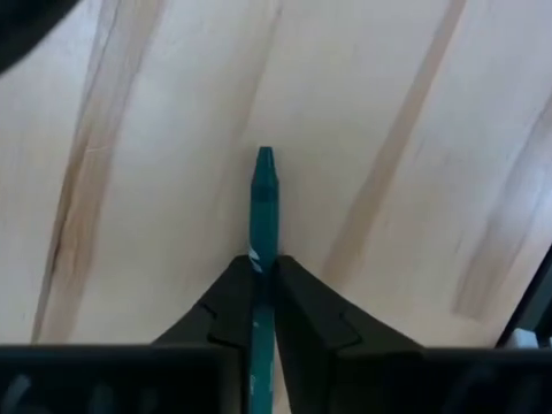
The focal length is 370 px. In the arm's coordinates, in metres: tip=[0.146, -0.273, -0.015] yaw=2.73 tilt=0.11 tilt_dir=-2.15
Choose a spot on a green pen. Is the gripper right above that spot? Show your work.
Green pen: pixel (266, 190)
Spot straight below the gripper: (266, 275)
Offset right in the picture ~ -0.001 m
Offset up in the picture ~ 0.027 m
Picture right, in the arm's axes = (cos(yaw), sin(yaw)) = (cos(2.73), sin(2.73)) = (-0.916, 0.400)
Picture up, in the arm's axes = (-sin(yaw), cos(yaw)) = (-0.400, -0.916)
Move = offset right * picture right + offset up * picture up = -0.001 * (-0.916, 0.400) + 0.027 * (-0.400, -0.916) = (-0.010, -0.025) m
Target = tip + move = (0.146, -0.273) + (-0.010, -0.025) = (0.136, -0.298) m
Distance to move = sqrt((-0.010)**2 + (-0.025)**2) = 0.027 m
Lined up (within 0.02 m)? 0.027 >= 0.02, so no
